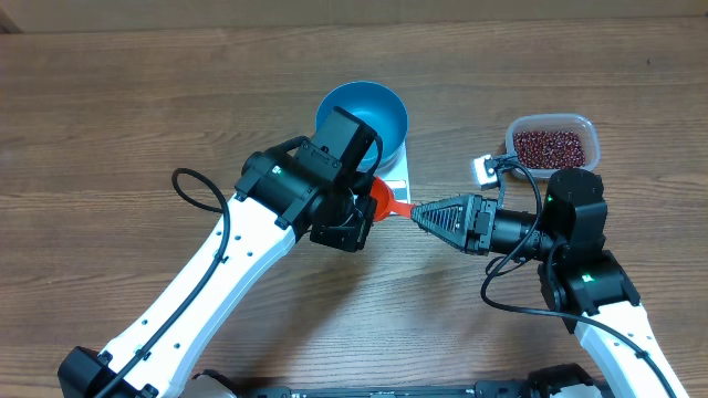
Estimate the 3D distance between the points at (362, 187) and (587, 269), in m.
0.28
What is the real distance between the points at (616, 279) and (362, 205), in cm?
29.7
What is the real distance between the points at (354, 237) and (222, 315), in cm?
22.0
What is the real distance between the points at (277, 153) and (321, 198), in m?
0.06
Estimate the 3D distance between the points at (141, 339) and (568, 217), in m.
0.44
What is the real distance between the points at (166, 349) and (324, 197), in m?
0.18
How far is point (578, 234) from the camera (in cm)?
55.3
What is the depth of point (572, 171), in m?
0.57
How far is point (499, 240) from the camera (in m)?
0.62
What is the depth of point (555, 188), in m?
0.56
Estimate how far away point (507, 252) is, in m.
0.63
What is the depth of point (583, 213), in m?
0.53
